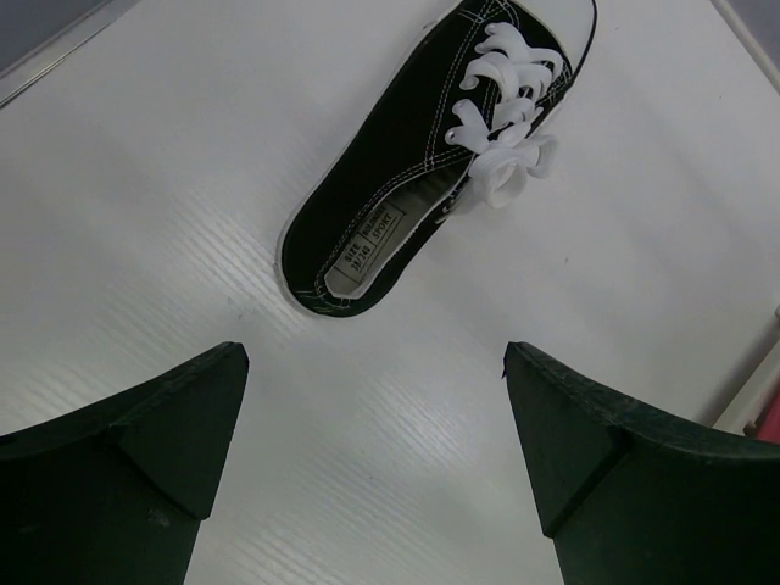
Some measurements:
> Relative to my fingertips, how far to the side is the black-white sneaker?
Right 0.031 m.
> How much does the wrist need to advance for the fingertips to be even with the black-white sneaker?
Approximately 0.114 m.
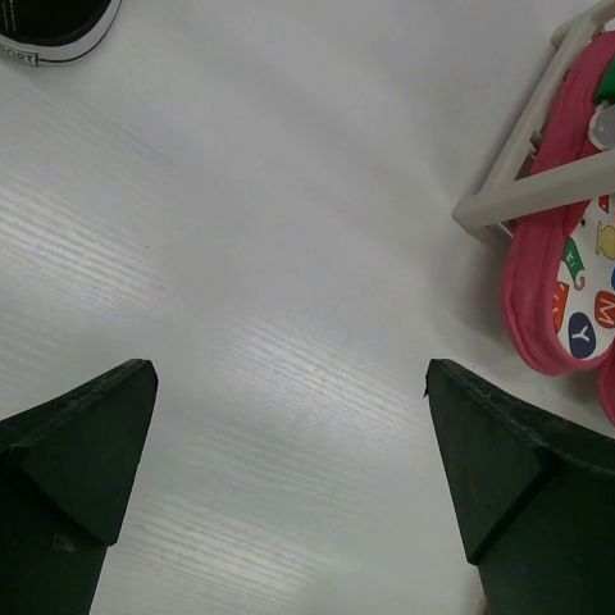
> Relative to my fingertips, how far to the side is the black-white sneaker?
Left 0.112 m.
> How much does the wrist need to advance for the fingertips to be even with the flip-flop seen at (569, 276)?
Approximately 0.115 m.
